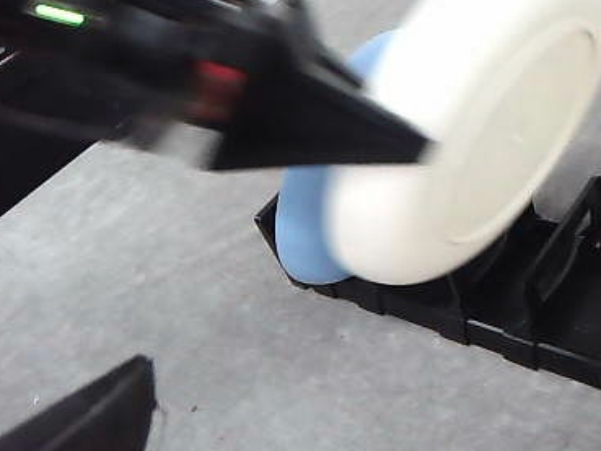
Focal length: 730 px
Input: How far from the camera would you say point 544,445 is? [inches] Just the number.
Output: 16.8
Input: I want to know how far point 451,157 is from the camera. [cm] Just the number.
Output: 29.2
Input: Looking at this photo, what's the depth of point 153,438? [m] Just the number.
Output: 0.560
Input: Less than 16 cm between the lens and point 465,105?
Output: nope
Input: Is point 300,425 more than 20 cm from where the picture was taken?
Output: yep
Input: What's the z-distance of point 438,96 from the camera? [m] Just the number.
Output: 0.275
